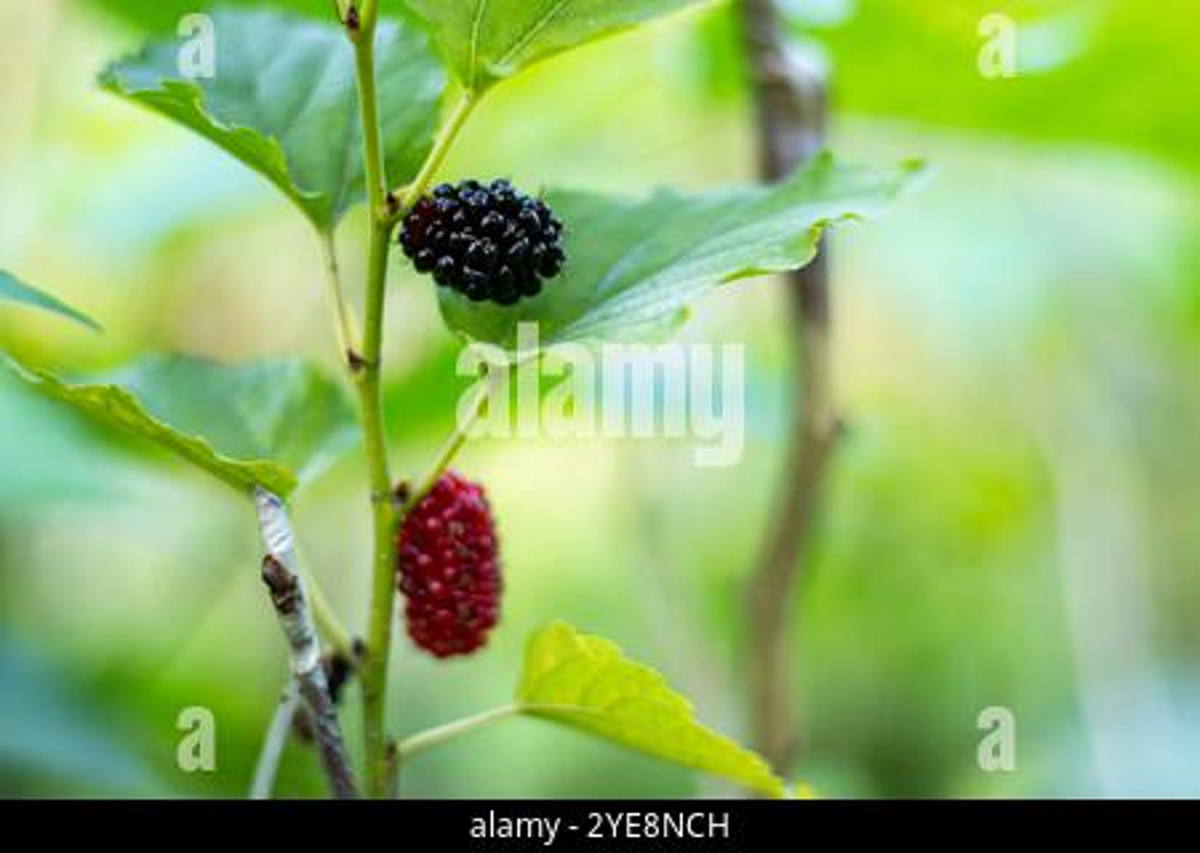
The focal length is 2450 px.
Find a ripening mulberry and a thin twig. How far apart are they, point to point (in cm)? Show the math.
Ripening mulberry: at (449, 569), depth ≈ 31.2 cm
Thin twig: at (302, 641), depth ≈ 28.4 cm
Gap in the image plane ≈ 1.7 cm
Depth gap = 31.2 - 28.4 = 2.8 cm
Total distance = √(gap in the image plane² + depth gap²) = √(1.7² + 2.8²) = 3.3 cm
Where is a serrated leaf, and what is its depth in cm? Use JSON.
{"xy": [676, 251], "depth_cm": 32.0}
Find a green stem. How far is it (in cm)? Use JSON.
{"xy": [374, 385], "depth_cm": 29.3}
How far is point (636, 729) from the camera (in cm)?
31.4
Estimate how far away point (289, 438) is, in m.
0.342
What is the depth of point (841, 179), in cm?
32.4
